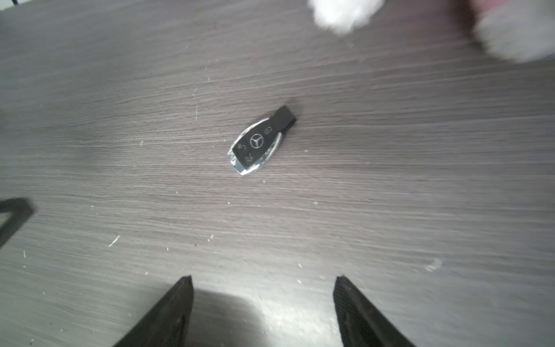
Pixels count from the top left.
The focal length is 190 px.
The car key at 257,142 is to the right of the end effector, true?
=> nope
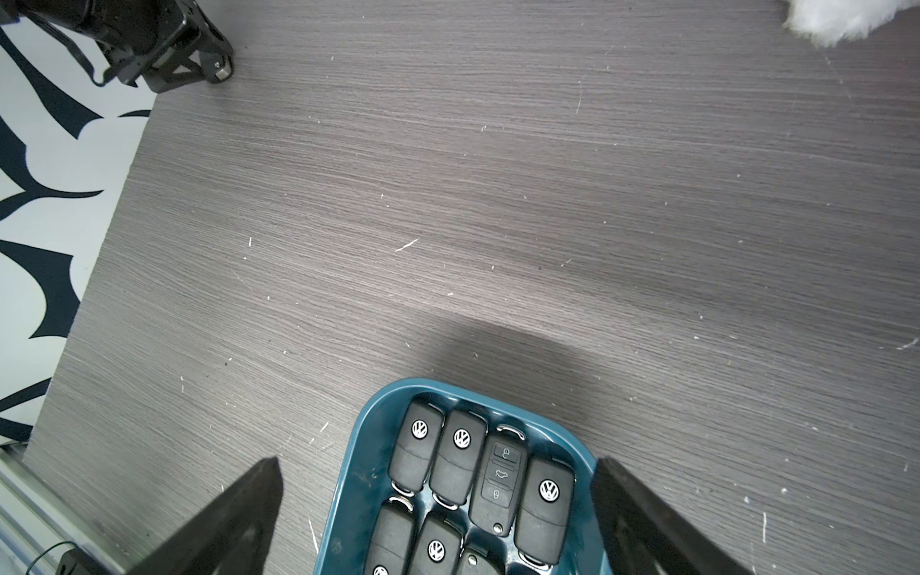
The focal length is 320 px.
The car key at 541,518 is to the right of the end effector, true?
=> yep
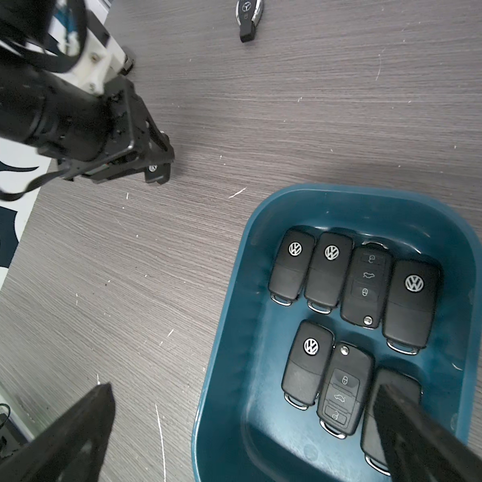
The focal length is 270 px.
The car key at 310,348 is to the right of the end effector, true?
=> yep
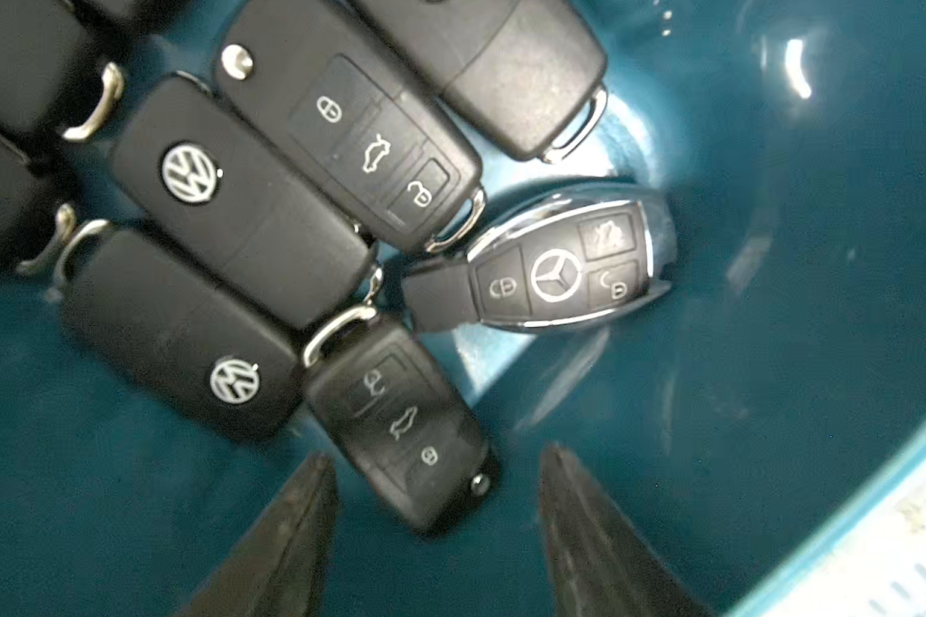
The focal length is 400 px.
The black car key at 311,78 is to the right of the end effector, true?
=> nope
